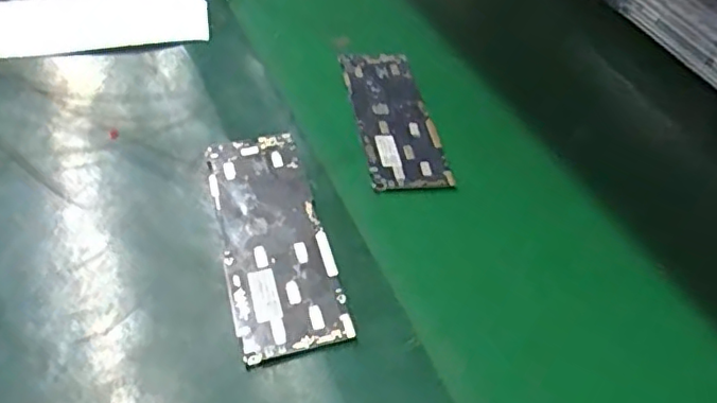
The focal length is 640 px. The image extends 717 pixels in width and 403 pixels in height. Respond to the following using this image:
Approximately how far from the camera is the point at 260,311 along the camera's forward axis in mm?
261

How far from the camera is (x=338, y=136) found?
364 millimetres

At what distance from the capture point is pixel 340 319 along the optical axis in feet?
0.845

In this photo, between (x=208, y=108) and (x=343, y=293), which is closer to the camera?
(x=343, y=293)

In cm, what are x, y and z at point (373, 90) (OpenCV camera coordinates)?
(0.9, -6.8, 39.3)

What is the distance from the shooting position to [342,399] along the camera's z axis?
9.38 inches

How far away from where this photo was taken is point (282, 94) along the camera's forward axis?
37.0cm

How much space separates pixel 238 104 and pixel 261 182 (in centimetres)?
7.1

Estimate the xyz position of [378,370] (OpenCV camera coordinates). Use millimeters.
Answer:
(8, 65, 248)

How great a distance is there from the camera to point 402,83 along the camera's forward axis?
0.403 m

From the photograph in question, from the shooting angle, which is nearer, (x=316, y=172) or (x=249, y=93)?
(x=316, y=172)

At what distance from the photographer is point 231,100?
364 mm

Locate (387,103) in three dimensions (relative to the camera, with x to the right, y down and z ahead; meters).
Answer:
(0.017, -0.058, 0.382)

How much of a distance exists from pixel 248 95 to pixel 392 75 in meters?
0.097

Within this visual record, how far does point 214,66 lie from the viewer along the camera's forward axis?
0.385 meters

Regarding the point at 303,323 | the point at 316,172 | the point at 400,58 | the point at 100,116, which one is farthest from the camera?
the point at 400,58

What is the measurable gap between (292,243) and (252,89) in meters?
0.123

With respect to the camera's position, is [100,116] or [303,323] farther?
[100,116]

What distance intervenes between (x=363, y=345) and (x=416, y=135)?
0.146 meters

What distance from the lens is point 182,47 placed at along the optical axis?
0.391 metres

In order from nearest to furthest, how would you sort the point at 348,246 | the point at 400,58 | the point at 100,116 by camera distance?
the point at 348,246
the point at 100,116
the point at 400,58

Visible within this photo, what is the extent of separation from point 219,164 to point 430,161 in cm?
11.1

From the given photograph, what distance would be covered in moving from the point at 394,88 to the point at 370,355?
0.642ft
